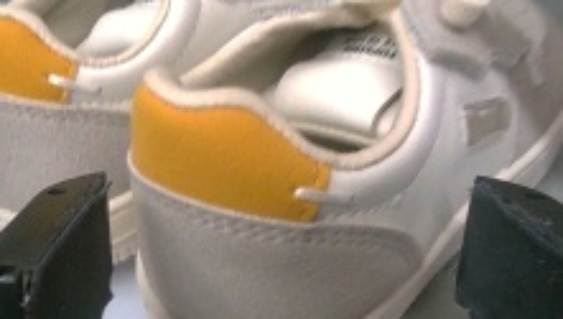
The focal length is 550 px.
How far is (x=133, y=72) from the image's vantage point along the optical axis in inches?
4.88

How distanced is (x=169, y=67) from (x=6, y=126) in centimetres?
4.0

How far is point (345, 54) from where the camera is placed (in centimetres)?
12.9

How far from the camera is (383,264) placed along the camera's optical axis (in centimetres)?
11.0

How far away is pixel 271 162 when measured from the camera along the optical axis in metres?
0.092

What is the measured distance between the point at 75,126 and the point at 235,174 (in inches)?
2.00

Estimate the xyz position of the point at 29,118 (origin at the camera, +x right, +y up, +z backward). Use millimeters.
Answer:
(-57, 9, -122)

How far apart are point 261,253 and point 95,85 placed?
5.4 cm

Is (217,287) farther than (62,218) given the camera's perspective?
Yes

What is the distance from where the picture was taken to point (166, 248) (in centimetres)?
10.3

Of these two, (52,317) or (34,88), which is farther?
(34,88)

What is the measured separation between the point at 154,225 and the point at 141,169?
0.011 m

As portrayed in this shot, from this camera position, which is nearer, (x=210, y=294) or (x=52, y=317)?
(x=52, y=317)

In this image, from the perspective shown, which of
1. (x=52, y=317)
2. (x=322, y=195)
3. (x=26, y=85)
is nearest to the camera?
(x=52, y=317)

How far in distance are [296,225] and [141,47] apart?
60mm

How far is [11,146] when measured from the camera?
0.414ft

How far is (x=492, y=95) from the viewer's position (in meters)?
0.129

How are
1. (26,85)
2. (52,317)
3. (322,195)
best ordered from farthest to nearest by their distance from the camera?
(26,85) > (322,195) > (52,317)

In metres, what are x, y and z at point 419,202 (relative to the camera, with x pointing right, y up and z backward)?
(0.025, -0.008, -0.104)

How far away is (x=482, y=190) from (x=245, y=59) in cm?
6.2

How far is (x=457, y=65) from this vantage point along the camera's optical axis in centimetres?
11.4

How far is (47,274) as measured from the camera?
0.227 ft

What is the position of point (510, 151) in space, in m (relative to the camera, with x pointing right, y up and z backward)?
(0.056, 0.002, -0.141)
